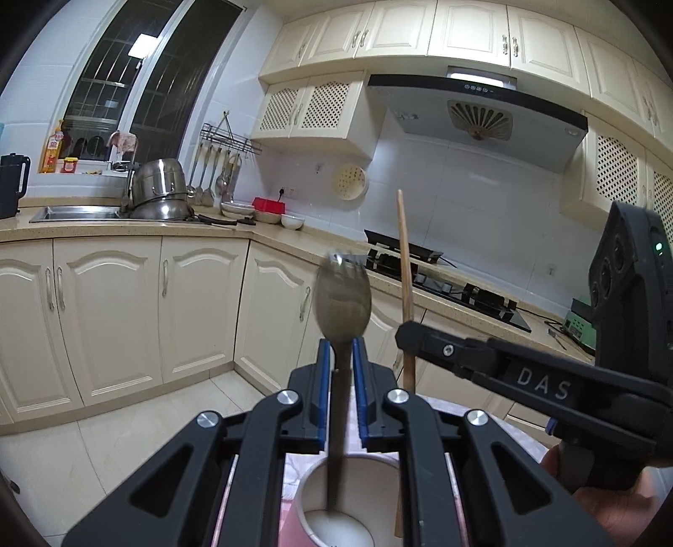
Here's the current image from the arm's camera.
- nearest pick (pixel (280, 184), pixel (146, 429)): Pixel (146, 429).
- farther from viewpoint pixel (122, 284) vs pixel (409, 124): Pixel (409, 124).
- pixel (336, 370) depth value: 0.12 metres.
- depth to pixel (436, 238): 1.25 metres.
- depth at pixel (557, 306): 0.94 metres.
- distance pixel (280, 184) to pixel (336, 370): 1.84 metres.
